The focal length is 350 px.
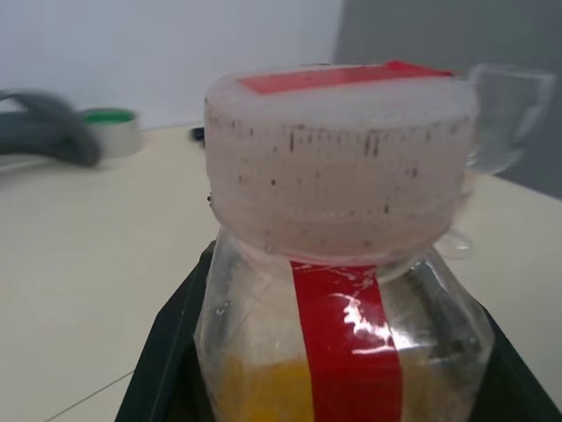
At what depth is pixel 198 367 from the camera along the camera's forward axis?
62 mm

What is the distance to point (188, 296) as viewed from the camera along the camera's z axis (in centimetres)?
7.0

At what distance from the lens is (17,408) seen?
0.591 feet

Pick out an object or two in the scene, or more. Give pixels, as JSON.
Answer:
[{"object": "red label strip", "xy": [347, 326]}, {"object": "clear wine glass", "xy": [509, 109]}, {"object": "whitish cap", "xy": [338, 162]}]
